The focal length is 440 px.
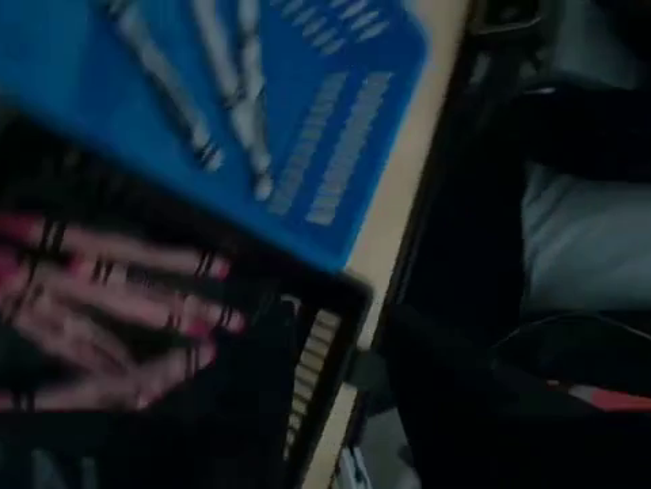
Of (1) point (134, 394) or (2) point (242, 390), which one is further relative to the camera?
(1) point (134, 394)

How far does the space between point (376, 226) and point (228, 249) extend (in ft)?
0.390

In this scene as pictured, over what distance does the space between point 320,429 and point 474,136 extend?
0.739ft

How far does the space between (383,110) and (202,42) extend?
0.082 m

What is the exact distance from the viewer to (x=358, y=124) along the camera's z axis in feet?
0.660

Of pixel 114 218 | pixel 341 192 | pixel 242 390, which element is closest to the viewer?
pixel 242 390

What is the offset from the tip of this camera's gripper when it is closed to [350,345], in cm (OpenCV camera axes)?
(0.6, 2.6, 9.0)

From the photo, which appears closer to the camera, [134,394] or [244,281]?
[134,394]

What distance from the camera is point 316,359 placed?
0.203m

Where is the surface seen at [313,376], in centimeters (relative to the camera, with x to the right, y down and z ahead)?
(-0.6, 6.1, 20.0)

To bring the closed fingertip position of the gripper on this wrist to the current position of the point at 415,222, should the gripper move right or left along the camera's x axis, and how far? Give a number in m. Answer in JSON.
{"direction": "right", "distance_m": 0.057}

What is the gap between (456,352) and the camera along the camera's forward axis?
3.06 inches

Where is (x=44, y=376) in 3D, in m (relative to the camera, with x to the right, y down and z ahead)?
(-0.103, 0.049, 0.155)

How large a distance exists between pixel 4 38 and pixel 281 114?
11.2 cm

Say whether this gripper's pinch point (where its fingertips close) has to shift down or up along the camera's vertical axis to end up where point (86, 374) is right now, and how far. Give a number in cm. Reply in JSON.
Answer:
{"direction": "down", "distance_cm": 3.0}

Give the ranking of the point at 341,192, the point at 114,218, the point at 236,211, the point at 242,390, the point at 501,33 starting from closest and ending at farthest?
the point at 242,390
the point at 236,211
the point at 114,218
the point at 341,192
the point at 501,33

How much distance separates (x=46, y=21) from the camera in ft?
0.466

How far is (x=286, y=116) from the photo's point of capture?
8.47 inches

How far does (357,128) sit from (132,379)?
0.145 meters

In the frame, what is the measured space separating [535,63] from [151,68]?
0.246 m

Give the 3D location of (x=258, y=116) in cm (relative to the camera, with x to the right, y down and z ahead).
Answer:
(-3.1, -5.8, 19.8)

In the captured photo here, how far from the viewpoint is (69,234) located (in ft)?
0.509

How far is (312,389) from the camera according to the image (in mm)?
199

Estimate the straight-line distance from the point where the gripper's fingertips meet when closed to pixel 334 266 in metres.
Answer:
0.068

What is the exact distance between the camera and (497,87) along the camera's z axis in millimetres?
304

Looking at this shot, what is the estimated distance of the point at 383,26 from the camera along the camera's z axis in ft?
0.628

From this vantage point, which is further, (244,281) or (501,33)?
(501,33)
